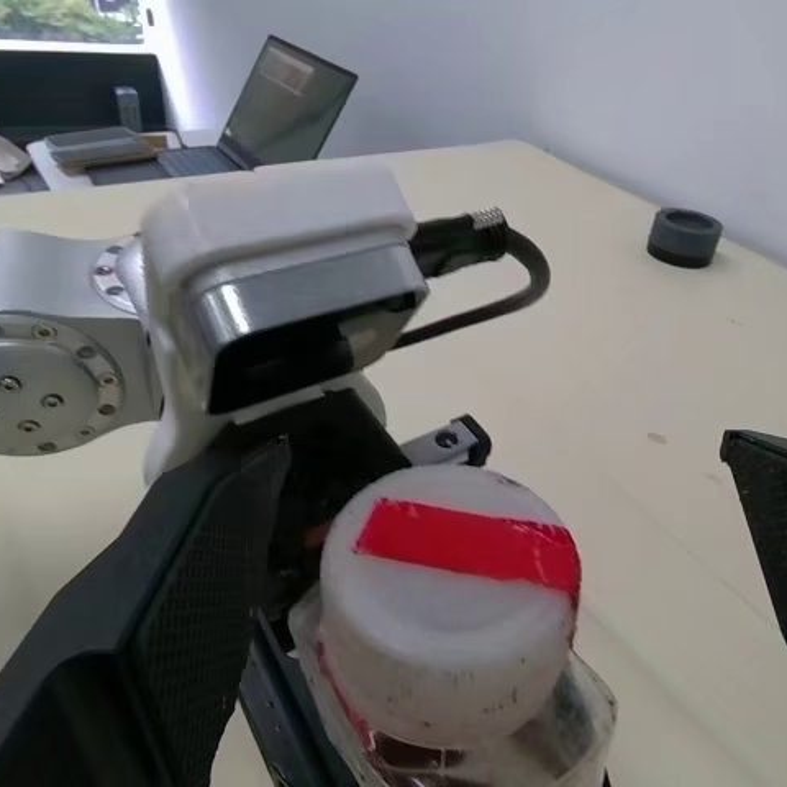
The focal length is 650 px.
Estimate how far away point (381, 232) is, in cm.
11.2
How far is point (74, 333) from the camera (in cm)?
18.6
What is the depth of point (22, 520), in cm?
30.6
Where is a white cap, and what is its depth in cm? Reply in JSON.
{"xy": [448, 655], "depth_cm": 8.6}
